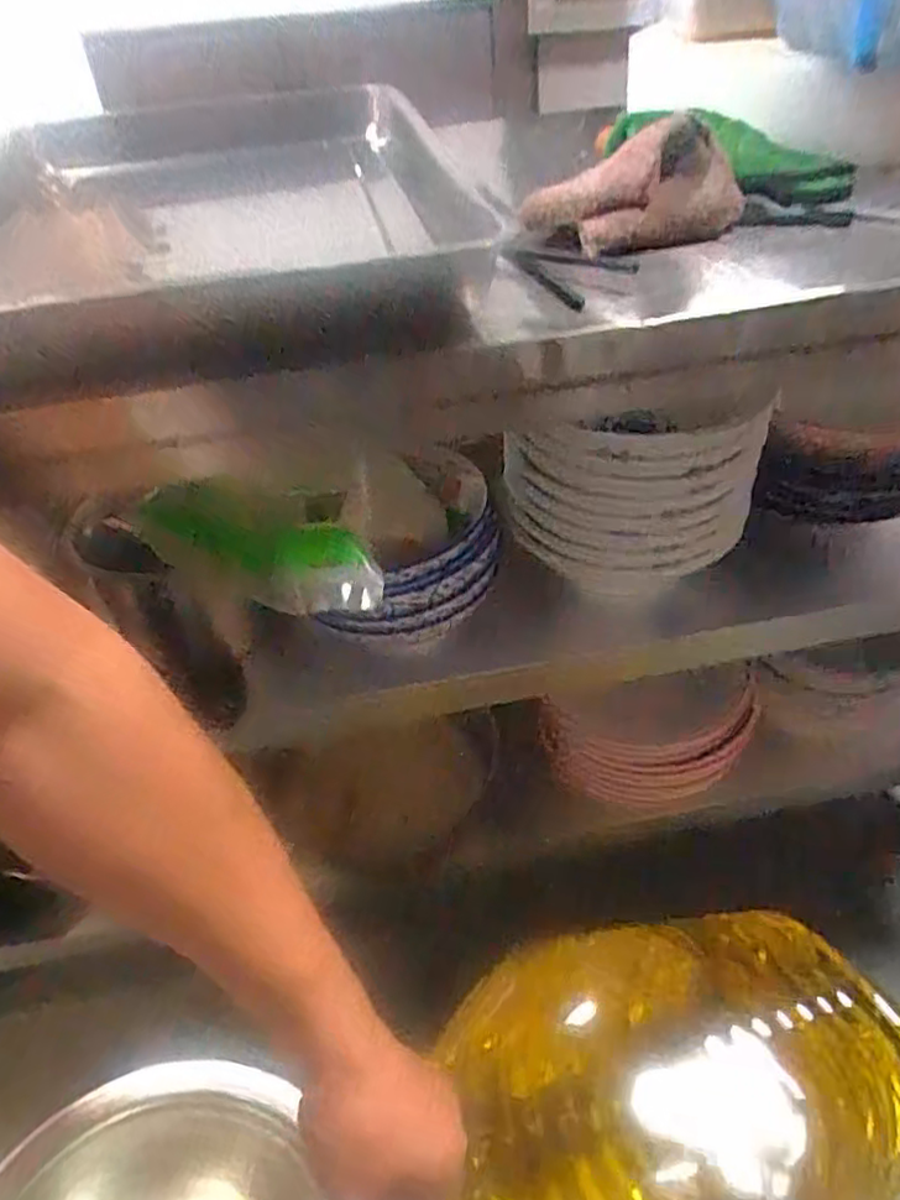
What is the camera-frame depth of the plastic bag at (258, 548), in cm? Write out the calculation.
Opposite edges: (149, 494), (382, 597)
True span across the line of sight ≈ 15.2 cm
Apparent span = sqrt((382 - 149)^2 + (597 - 494)^2) = 255 px
Focal length ≈ 770 px
Depth = focal length * true span / apparent span = 770 * 15.2 / 255 = 45.9 cm
